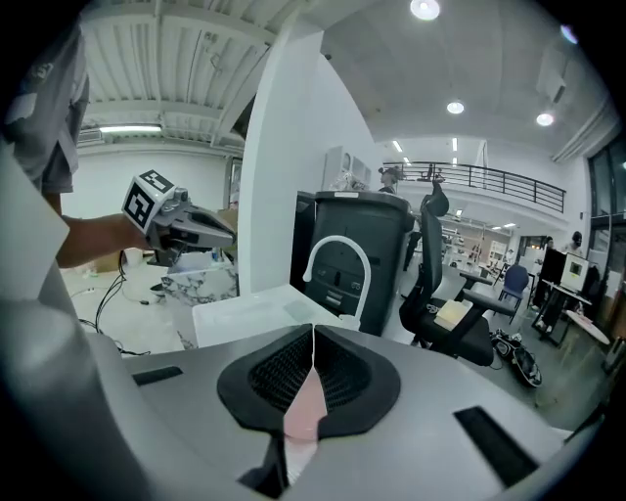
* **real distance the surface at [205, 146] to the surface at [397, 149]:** 5.83 m
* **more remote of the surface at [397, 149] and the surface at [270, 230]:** the surface at [397, 149]
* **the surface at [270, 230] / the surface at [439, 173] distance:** 5.91 m
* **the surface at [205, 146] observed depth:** 2.48 m
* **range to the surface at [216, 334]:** 0.39 m
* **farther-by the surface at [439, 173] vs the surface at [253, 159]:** 3.18 m
